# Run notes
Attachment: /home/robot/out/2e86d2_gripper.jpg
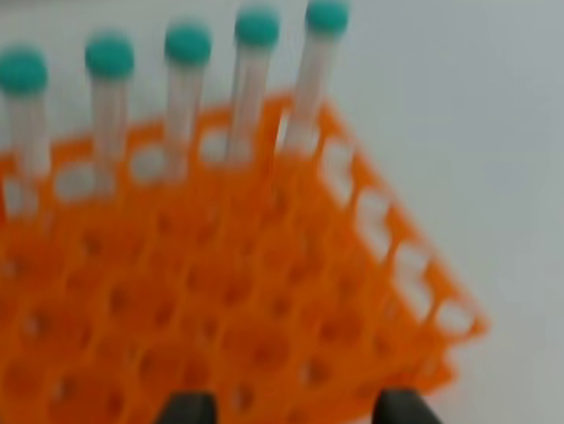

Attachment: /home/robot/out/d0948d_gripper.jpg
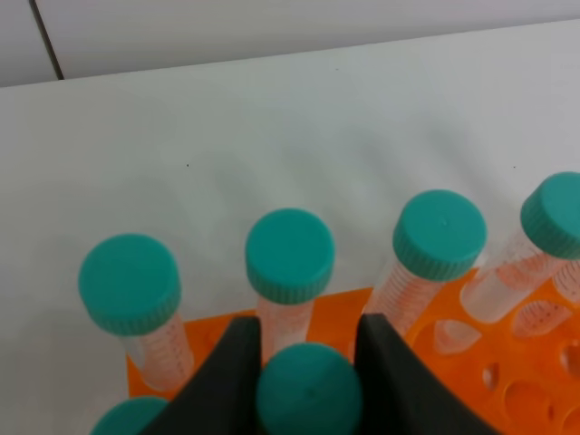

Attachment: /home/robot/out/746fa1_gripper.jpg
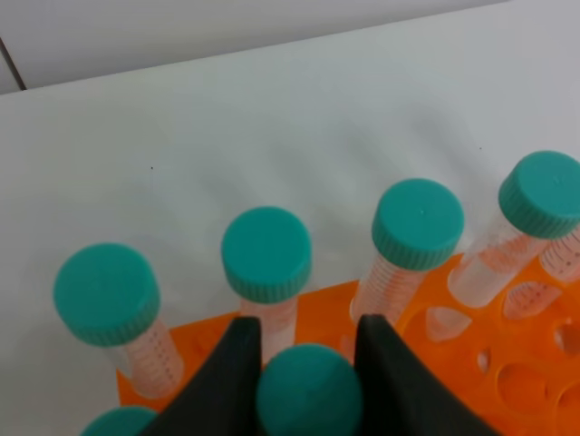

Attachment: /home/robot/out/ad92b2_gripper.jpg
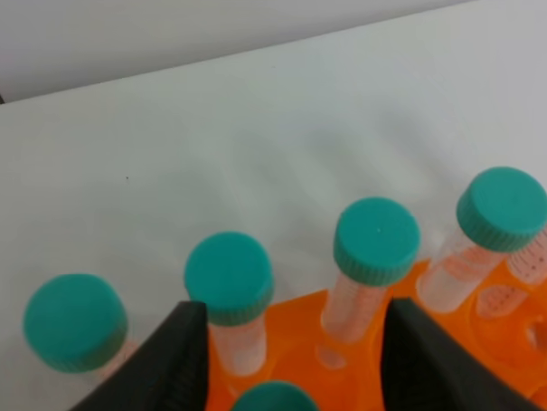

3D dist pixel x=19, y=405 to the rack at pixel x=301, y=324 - 12.1 centimeters.
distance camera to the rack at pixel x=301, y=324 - 17.6 centimeters.
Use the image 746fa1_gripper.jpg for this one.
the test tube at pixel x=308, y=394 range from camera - 9.9 centimeters.
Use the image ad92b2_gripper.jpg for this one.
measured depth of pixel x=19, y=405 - 21.6 centimeters.
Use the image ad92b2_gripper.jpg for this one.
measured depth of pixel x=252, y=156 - 28.3 centimeters.
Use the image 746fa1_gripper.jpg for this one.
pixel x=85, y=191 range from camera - 26.0 centimeters.
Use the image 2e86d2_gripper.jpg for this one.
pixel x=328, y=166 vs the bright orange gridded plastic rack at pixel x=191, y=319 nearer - The bright orange gridded plastic rack at pixel x=191, y=319.
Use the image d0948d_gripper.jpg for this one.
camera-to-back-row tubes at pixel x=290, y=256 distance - 11.7 centimeters.
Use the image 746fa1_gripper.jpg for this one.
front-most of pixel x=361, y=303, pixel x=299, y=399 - Pixel x=299, y=399.
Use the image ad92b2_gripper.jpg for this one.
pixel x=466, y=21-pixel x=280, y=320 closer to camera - Pixel x=280, y=320.
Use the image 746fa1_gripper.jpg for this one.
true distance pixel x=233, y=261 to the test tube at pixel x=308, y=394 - 3.1 centimeters.
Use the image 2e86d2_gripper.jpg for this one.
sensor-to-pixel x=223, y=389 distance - 35.0 centimeters.
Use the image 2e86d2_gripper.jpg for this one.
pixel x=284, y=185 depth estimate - 45.9 centimeters.
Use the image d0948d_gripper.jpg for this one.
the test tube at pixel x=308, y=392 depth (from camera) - 9.9 centimeters.
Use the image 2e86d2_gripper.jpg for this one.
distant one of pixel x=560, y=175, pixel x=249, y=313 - Pixel x=560, y=175.
